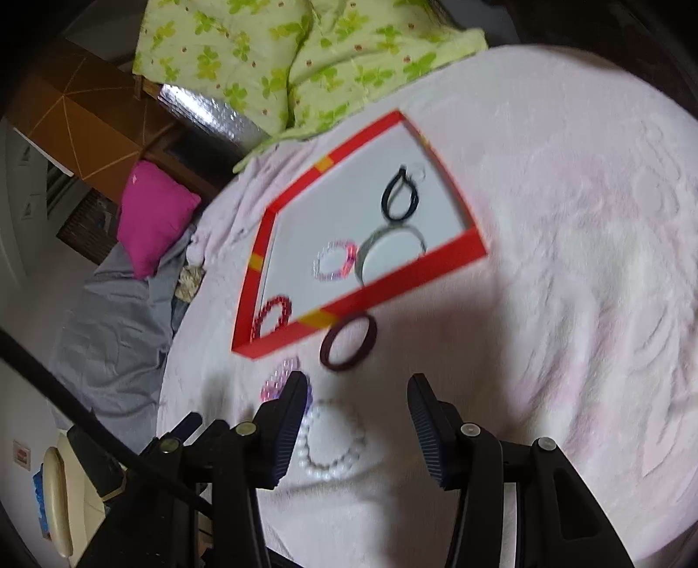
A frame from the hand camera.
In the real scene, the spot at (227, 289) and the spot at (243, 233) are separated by 20cm, point to point.
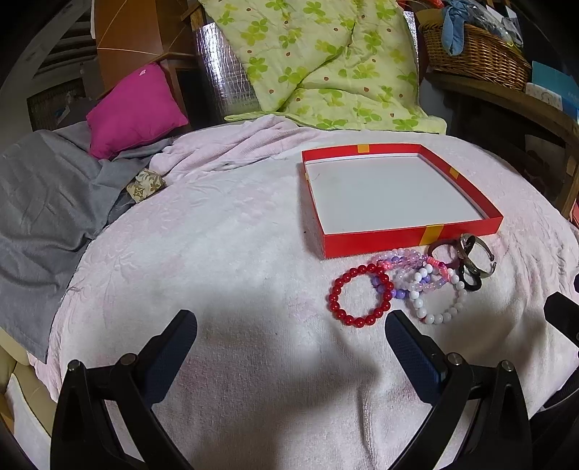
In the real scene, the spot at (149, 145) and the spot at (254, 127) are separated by 39cm, point to point.
